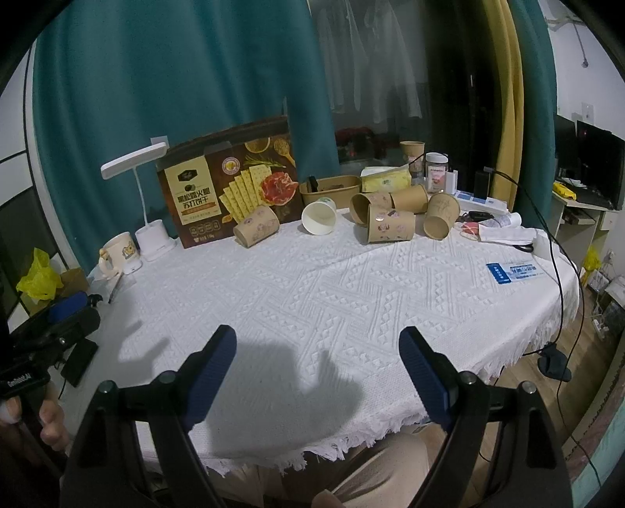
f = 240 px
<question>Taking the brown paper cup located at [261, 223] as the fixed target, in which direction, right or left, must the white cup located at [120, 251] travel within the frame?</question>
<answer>Right</answer>
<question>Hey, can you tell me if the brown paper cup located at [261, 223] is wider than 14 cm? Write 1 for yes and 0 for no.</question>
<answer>0</answer>
